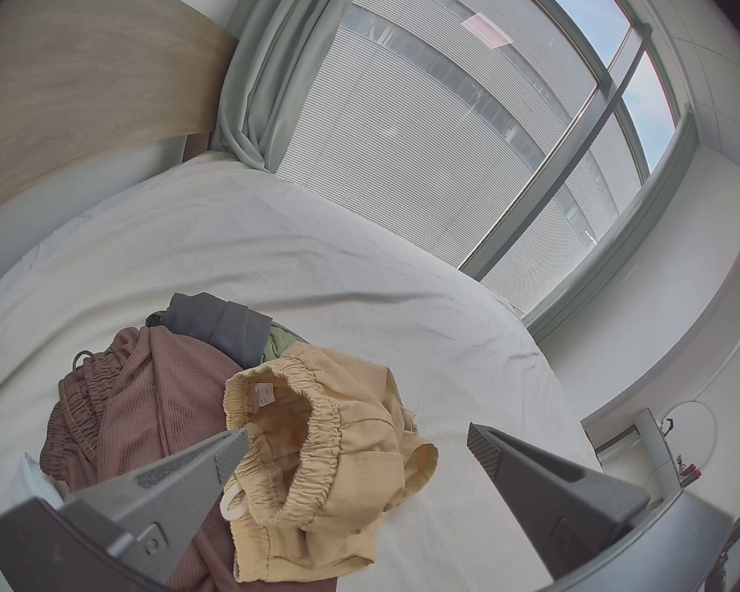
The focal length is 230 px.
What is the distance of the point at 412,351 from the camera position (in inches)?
20.13

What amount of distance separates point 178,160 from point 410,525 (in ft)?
4.251

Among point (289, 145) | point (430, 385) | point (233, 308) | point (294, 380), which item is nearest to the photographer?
point (294, 380)

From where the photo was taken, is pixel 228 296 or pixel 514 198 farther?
pixel 514 198

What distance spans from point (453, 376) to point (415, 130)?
3.623 ft

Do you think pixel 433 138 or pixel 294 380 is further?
pixel 433 138

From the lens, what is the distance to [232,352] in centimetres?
24.0

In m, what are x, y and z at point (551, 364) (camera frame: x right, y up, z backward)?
(1.600, -0.570, -1.719)

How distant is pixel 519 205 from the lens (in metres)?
1.265

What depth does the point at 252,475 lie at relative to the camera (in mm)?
156

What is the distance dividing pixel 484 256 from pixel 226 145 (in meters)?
1.494

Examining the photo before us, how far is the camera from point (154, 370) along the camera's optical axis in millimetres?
161

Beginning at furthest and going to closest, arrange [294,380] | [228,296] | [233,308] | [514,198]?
[514,198], [228,296], [233,308], [294,380]

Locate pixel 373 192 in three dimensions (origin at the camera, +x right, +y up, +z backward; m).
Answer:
(0.024, 0.536, -1.173)

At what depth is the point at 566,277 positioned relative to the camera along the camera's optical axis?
59.57 inches

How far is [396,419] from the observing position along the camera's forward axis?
265 millimetres

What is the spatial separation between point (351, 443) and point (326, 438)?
20mm

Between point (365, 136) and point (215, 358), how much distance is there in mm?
1143

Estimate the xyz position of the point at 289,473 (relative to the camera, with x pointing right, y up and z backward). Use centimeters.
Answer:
(-7.4, -16.6, -17.7)

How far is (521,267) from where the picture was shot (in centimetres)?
146.3

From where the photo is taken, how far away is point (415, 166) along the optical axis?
1.118 m

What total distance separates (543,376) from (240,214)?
52.76 inches

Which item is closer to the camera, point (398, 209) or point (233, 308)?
point (233, 308)
